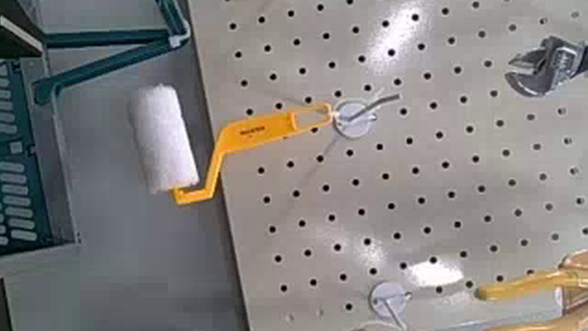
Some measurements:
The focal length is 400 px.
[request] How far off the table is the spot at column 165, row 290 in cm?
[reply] 0.0
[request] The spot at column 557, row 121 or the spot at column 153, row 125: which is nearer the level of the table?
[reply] spot at column 557, row 121
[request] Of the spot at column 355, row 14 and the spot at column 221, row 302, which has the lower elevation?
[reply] spot at column 221, row 302
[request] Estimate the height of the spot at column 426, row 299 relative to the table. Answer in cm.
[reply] 2.9
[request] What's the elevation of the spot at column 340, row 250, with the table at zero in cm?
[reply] 2.9
